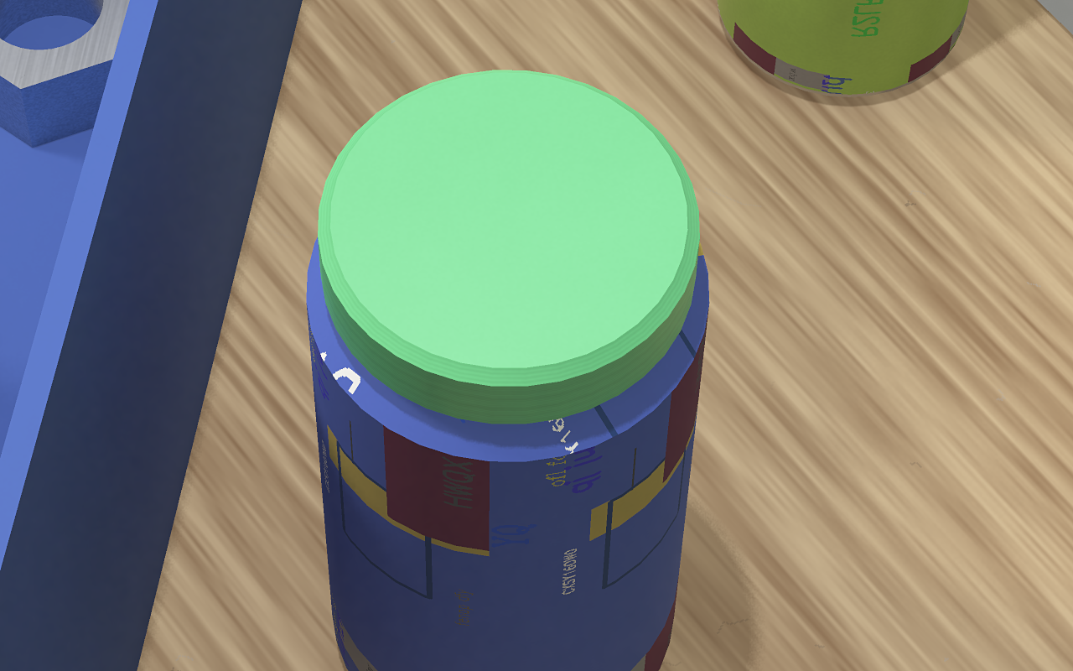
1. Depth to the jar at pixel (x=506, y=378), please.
In this image, the depth of the jar at pixel (x=506, y=378) is roughly 0.481 m.
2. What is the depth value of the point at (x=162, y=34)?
Measured from the camera, the point at (x=162, y=34) is 0.541 m away.
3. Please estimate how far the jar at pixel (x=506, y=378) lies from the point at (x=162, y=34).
A straight line from the jar at pixel (x=506, y=378) to the point at (x=162, y=34) would be 0.101 m long.
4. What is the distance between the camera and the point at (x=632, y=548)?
In camera coordinates, the point at (x=632, y=548) has a depth of 0.535 m.
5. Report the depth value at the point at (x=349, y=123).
In camera coordinates, the point at (x=349, y=123) has a depth of 0.669 m.
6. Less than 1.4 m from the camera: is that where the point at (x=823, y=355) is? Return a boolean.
true
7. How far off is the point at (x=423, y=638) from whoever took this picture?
As far as I can tell, the point at (x=423, y=638) is 0.552 m from the camera.
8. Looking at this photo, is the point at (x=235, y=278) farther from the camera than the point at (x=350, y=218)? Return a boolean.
true
